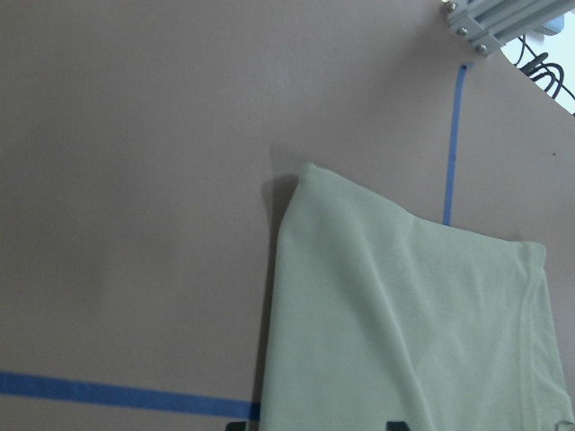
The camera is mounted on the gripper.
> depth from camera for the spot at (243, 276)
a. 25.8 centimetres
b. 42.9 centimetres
a
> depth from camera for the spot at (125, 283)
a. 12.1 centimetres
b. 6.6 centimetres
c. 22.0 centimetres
c
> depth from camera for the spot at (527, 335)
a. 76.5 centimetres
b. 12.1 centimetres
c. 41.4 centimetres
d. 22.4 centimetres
c
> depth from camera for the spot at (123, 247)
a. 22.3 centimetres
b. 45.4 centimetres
a
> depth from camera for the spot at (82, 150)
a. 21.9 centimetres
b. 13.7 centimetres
a
